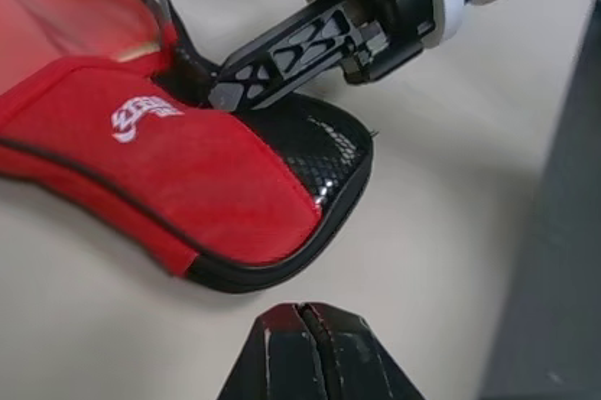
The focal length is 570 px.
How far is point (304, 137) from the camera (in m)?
0.253
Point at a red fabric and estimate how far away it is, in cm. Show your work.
Position in the image: (194, 163)
Edges: (27, 81), (311, 231)
Span in the image = √((311 - 27)² + (231 - 81)²) = 321 px
Real span ≈ 12.5 cm
Depth = focal length × real span / span in the image = 570 × 12.5 / 321 = 22.2 cm
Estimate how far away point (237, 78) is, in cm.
24.4
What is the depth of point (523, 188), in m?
0.328
